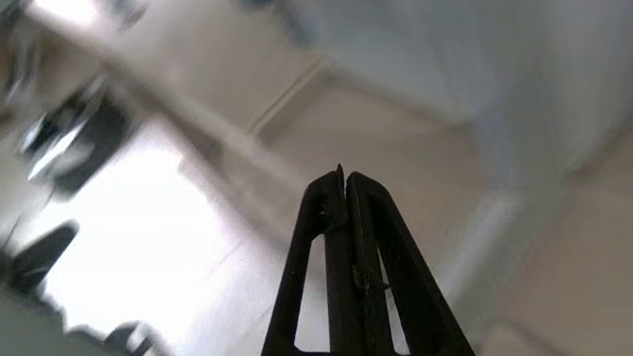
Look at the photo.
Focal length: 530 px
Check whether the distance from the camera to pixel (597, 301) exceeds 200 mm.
Yes.
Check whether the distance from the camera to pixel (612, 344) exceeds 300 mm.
Yes.
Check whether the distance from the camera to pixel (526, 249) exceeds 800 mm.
No.
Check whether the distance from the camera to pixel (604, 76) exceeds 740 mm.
No.
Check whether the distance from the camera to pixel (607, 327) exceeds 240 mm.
Yes.
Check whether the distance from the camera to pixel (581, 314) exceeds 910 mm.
No.
